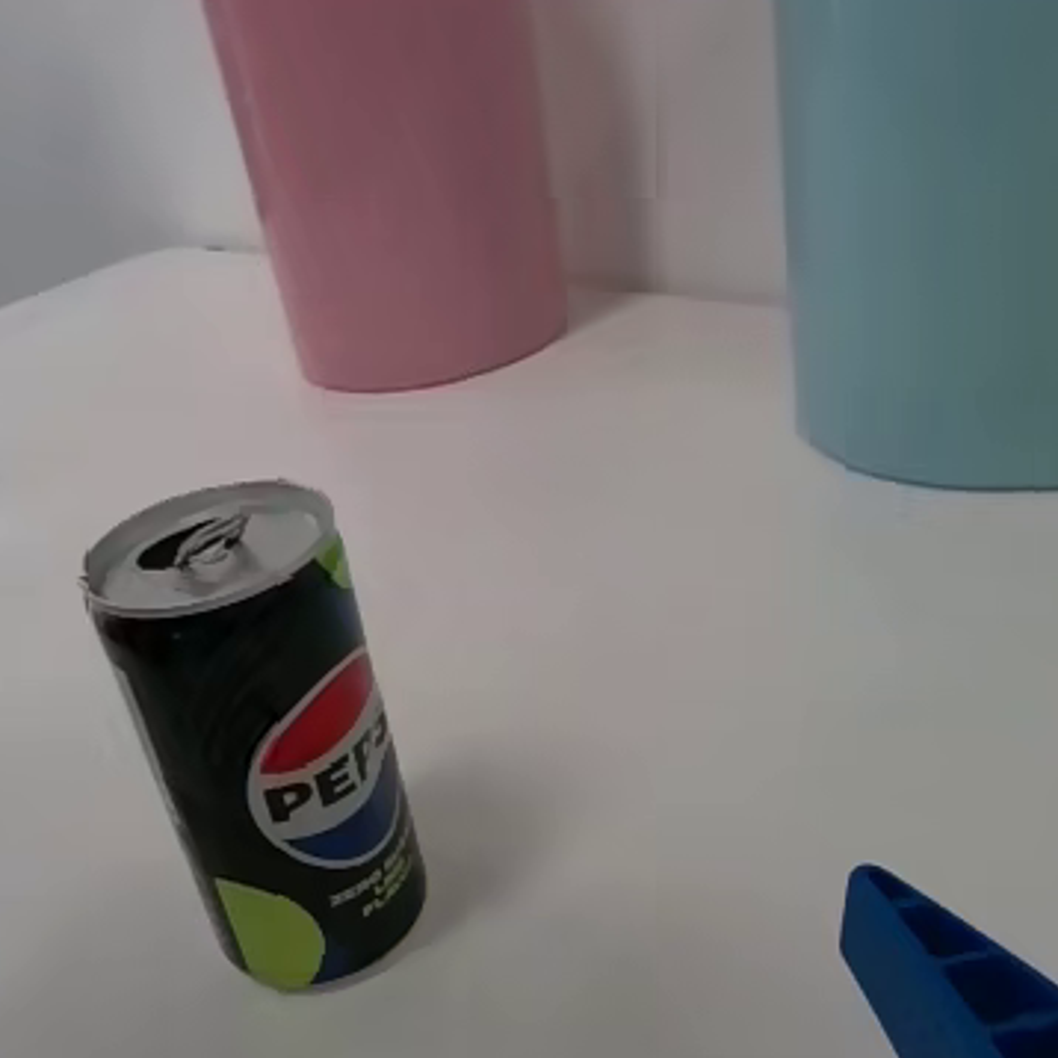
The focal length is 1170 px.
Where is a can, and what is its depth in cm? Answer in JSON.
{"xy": [261, 740], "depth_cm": 22.3}
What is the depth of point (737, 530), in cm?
39.8
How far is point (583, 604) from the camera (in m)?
0.377
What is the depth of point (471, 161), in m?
0.534
